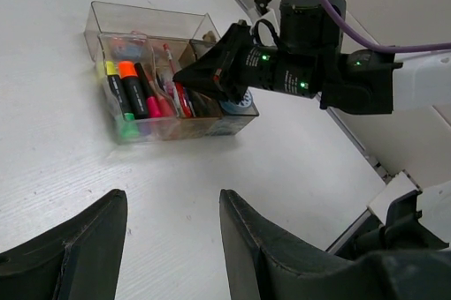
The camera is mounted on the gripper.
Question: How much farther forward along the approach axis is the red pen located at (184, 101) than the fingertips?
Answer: 33.7 cm

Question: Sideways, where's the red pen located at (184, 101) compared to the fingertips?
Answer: right 0.5 cm

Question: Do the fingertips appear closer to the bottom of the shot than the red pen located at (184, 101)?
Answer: yes

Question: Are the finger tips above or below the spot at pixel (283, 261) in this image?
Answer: above

